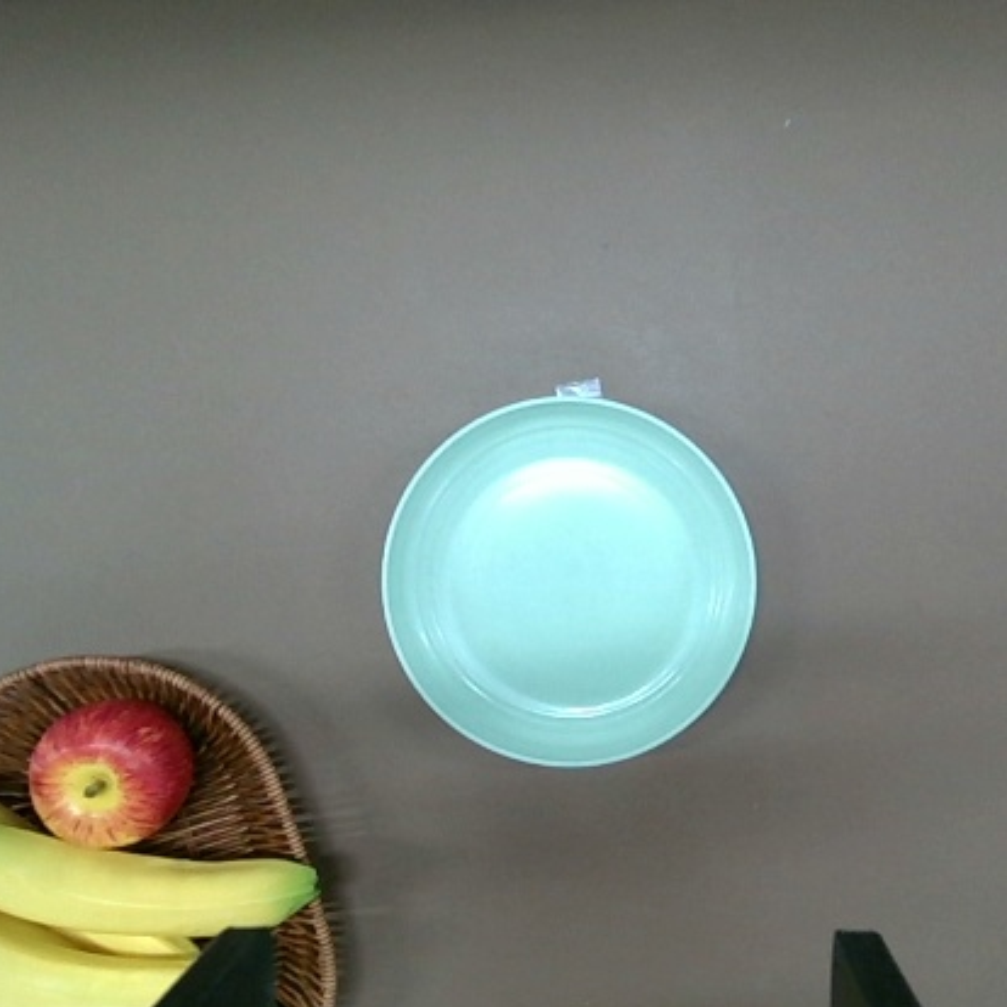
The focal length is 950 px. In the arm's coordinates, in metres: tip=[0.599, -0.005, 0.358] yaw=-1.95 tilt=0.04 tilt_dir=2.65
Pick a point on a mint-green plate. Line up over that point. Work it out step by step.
Mint-green plate: at (572, 587)
Going straight down, the gripper lands at: (600, 622)
Gap right in the image ≈ -0.015 m
Gap up in the image ≈ 0.020 m
Image right, in the arm's axes = (cos(yaw), sin(yaw)) = (cos(-1.95), sin(-1.95)) = (-0.370, -0.929)
Image up, in the arm's axes = (-sin(yaw), cos(yaw)) = (0.929, -0.370)
Move = gap right · image right + gap up · image up = -0.015 · (-0.370, -0.929) + 0.020 · (0.929, -0.370) = (0.024, 0.007) m
New position = tip + move = (0.599, -0.005) + (0.024, 0.007) = (0.623, 0.002) m
Length of the move = √(0.024² + 0.007²) = 0.025 m
Lined up to begin with (within 0.02 m)? 0.025 ≥ 0.02, so no
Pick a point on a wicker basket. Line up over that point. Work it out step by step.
Wicker basket: at (125, 677)
Going straight down, the gripper lands at: (600, 622)
Gap right in the image ≈ -0.253 m
Gap up in the image ≈ -0.021 m
Image right, in the arm's axes = (cos(yaw), sin(yaw)) = (cos(-1.95), sin(-1.95)) = (-0.370, -0.929)
Image up, in the arm's axes = (-sin(yaw), cos(yaw)) = (0.929, -0.370)
Move = gap right · image right + gap up · image up = -0.253 · (-0.370, -0.929) + (-0.021) · (0.929, -0.370) = (0.074, 0.243) m
New position = tip + move = (0.599, -0.005) + (0.074, 0.243) = (0.673, 0.238) m
Length of the move = √(0.074² + 0.243²) = 0.254 m
Lined up to begin with (within 0.02 m)? 0.254 ≥ 0.02, so no
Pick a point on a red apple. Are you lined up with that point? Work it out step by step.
Red apple: at (108, 772)
Going straight down, the gripper lands at: (600, 622)
Gap right in the image ≈ -0.243 m
Gap up in the image ≈ -0.060 m
Image right, in the arm's axes = (cos(yaw), sin(yaw)) = (cos(-1.95), sin(-1.95)) = (-0.370, -0.929)
Image up, in the arm's axes = (-sin(yaw), cos(yaw)) = (0.929, -0.370)
Move = gap right · image right + gap up · image up = -0.243 · (-0.370, -0.929) + (-0.060) · (0.929, -0.370) = (0.034, 0.248) m
New position = tip + move = (0.599, -0.005) + (0.034, 0.248) = (0.633, 0.243) m
Length of the move = √(0.034² + 0.248²) = 0.250 m
Lined up (within 0.02 m)? 0.250 ≥ 0.02, so no
